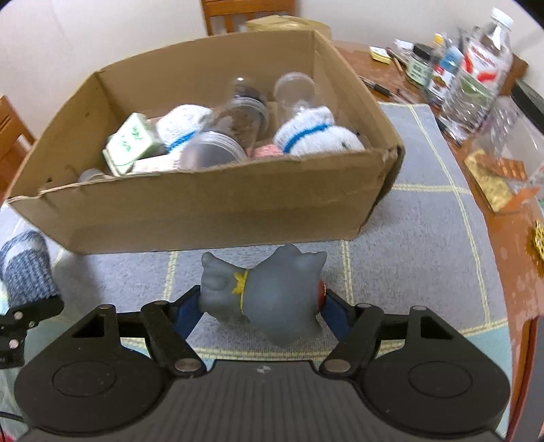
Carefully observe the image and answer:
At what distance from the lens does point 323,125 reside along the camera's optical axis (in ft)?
0.484

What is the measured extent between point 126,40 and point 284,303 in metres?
1.329

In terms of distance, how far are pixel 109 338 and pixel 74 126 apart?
10.69 inches

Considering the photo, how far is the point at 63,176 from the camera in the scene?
20.0 centimetres

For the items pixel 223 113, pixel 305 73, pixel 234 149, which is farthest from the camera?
pixel 305 73

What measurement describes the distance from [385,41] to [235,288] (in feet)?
4.203

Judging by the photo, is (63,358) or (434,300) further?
(434,300)

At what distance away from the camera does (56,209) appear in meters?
0.134

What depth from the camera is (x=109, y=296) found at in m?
0.196

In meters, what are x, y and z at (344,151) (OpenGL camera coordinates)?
(0.041, 0.041, -0.118)

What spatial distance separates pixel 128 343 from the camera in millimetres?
164

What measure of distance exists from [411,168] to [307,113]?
0.545 feet

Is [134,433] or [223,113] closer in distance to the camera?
[134,433]

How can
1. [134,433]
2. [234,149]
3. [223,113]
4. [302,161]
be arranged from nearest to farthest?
[134,433] < [302,161] < [234,149] < [223,113]

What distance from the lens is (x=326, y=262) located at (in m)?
0.201

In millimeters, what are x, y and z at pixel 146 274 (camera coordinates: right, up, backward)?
(-103, -36, -205)

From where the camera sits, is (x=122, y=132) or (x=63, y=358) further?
(x=122, y=132)

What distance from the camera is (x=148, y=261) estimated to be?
0.211 meters

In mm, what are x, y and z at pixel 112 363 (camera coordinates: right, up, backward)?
(-39, -33, -50)

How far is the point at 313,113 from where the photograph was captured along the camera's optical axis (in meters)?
0.149

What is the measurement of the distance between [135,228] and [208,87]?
219 mm

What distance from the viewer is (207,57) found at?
0.799 ft

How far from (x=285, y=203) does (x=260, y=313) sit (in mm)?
64
